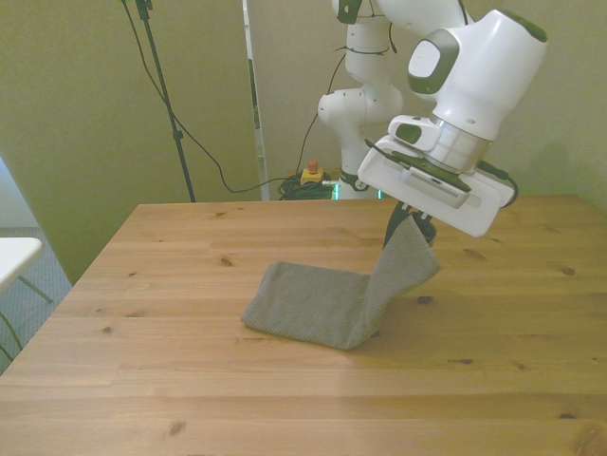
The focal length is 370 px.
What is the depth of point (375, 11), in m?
0.788
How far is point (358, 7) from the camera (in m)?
0.778
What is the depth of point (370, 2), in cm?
76.8
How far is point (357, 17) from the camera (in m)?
0.799
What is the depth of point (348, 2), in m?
0.768
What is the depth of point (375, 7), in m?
0.779
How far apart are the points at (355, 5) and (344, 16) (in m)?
0.036
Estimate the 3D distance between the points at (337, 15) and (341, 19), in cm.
1.3
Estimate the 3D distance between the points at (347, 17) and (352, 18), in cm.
1.0
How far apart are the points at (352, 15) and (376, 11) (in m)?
0.050
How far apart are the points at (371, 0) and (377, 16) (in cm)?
4.2
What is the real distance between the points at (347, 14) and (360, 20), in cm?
3.6
